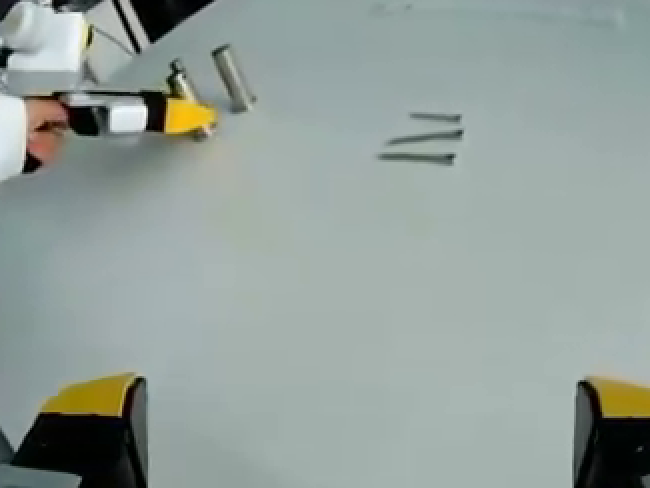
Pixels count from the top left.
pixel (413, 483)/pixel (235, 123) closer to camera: Pixel (413, 483).
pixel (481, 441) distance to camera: 15 centimetres.
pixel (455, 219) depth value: 23 centimetres.
